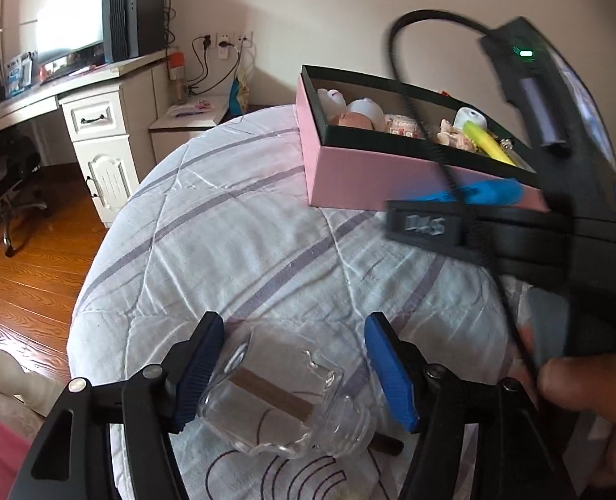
What's the distance to the spot at pixel (471, 376) from the camera position?
4.3 inches
I'd like the distance from the camera to the spot at pixel (459, 164).
6.7 inches
Estimate depth: the spot at pixel (229, 403).
3.6 inches
